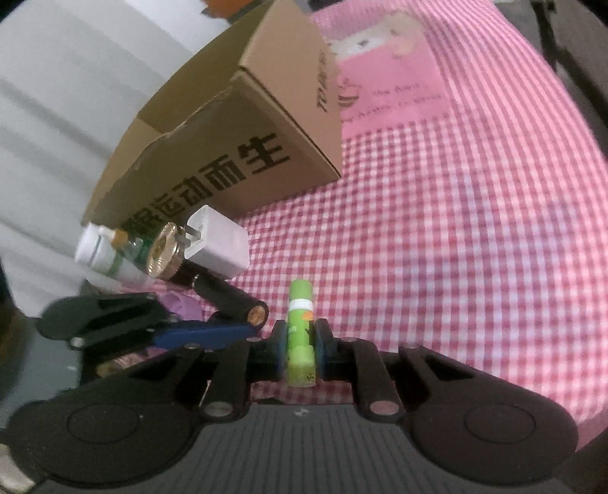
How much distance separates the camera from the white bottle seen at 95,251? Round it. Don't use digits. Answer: nine inches
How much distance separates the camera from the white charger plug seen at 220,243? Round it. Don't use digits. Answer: eight inches
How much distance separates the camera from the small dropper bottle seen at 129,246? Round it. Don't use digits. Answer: ten inches
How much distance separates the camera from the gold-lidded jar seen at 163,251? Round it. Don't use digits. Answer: nine inches
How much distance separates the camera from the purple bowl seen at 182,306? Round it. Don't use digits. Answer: eight inches
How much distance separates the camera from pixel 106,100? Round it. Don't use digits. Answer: thirty-five inches
